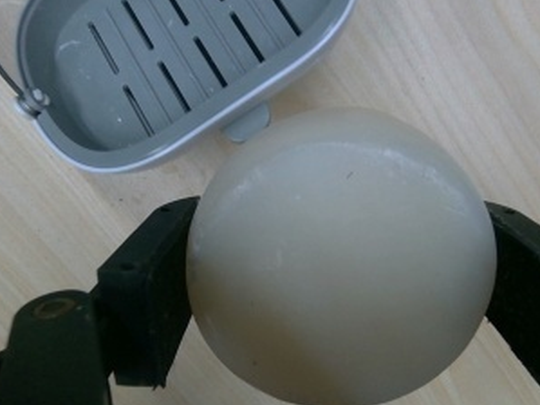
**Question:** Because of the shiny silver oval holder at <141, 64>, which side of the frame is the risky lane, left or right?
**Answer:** Left.

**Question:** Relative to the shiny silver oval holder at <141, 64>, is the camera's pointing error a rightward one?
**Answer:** Yes.

